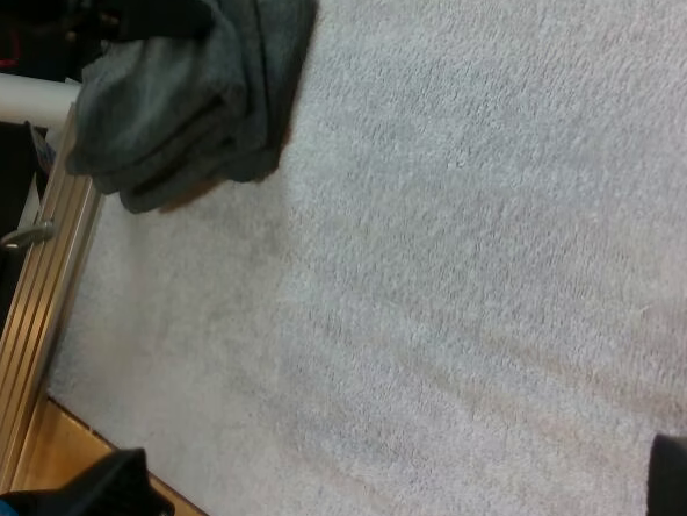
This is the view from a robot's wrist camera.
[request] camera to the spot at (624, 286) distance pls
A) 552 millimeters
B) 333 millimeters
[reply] B) 333 millimeters
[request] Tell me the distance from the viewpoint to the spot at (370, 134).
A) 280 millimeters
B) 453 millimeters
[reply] B) 453 millimeters
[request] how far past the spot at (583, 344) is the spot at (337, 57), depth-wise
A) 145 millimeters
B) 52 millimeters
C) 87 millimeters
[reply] A) 145 millimeters
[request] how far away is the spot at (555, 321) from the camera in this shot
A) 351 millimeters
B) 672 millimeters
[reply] A) 351 millimeters
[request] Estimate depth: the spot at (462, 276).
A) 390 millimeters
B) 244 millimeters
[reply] A) 390 millimeters
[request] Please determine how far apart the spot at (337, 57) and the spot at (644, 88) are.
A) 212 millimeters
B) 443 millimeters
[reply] A) 212 millimeters
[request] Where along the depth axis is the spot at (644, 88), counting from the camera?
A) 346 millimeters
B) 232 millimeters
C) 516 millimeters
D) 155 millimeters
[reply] A) 346 millimeters
